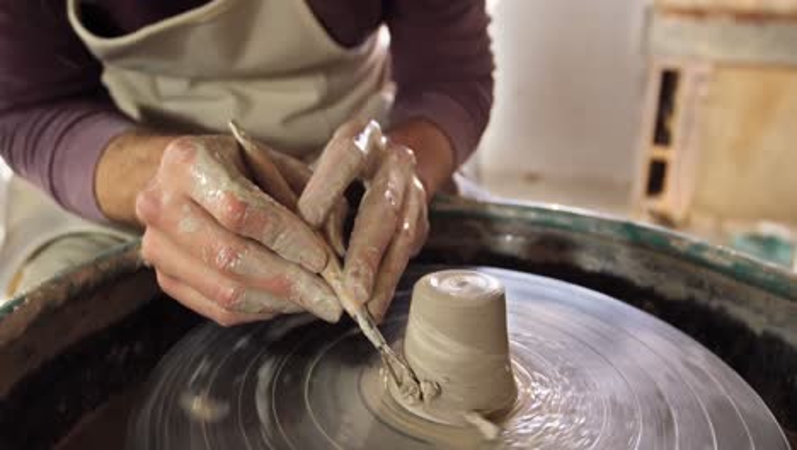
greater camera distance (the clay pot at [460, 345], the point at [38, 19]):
The point at [38, 19]
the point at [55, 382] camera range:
70 cm
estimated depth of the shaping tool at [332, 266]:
64 cm
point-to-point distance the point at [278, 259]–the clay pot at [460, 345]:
10 cm
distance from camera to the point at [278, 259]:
64 cm
